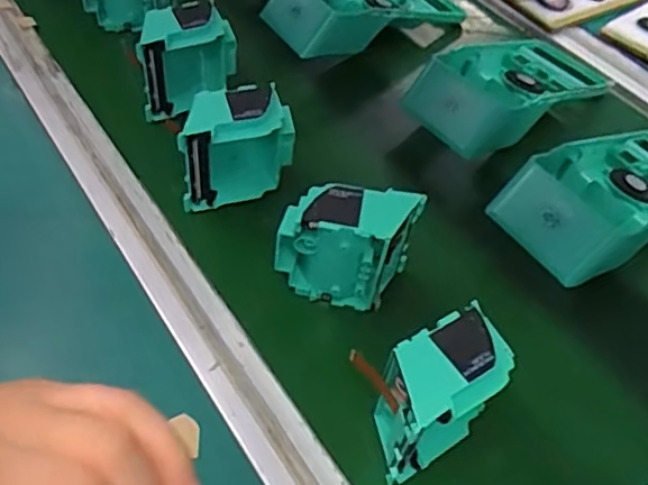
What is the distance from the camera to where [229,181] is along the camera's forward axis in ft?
1.511

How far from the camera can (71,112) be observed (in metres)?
0.497

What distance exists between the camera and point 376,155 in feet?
1.719

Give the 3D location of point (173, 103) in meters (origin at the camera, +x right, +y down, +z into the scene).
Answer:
(-0.121, -0.111, 0.519)

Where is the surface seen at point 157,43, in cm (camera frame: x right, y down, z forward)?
(-12.0, -14.4, 46.7)

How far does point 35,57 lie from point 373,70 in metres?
0.294

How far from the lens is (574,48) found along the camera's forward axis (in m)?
0.627

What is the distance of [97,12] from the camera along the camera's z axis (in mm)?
573

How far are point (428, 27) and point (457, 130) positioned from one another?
17.2 centimetres

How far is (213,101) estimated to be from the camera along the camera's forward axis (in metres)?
0.427

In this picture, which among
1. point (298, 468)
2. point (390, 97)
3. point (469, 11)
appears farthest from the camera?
point (469, 11)

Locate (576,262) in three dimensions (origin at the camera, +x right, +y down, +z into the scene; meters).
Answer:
(0.156, 0.012, 0.421)

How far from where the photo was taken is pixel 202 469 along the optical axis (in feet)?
1.135

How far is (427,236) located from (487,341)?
0.415ft

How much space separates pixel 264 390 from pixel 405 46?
0.357m

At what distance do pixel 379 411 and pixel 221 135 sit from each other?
0.639ft

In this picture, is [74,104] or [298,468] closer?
[298,468]

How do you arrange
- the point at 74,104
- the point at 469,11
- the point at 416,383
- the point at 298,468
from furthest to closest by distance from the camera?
the point at 469,11, the point at 74,104, the point at 298,468, the point at 416,383

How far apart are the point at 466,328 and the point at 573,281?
0.408ft

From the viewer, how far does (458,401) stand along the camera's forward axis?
31.5cm

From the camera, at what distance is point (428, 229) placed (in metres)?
0.446

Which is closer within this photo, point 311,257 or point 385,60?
point 311,257

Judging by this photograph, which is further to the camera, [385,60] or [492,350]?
[385,60]
